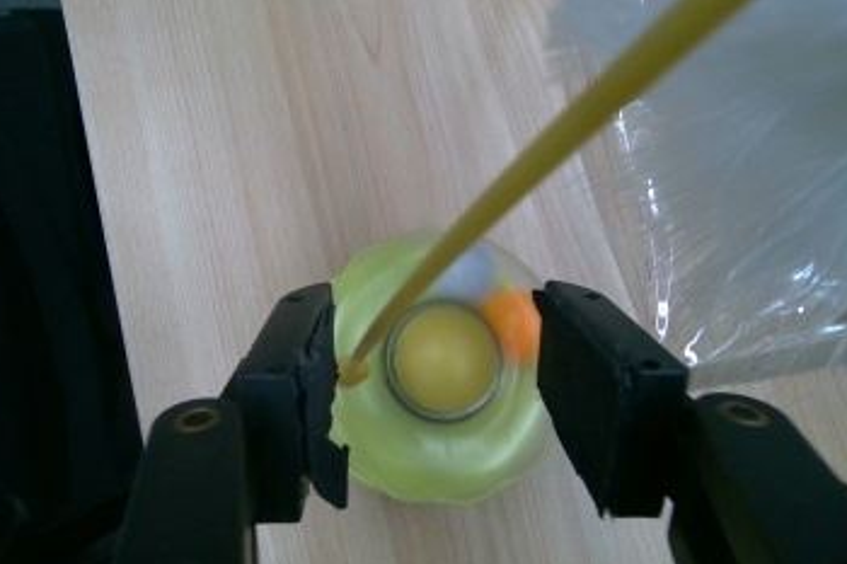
Q1. Could you tell me the width of the yellow-green cup seen at (441, 400)? No need to be exact. Say it as you would aloud.
A1. thirty-three millimetres

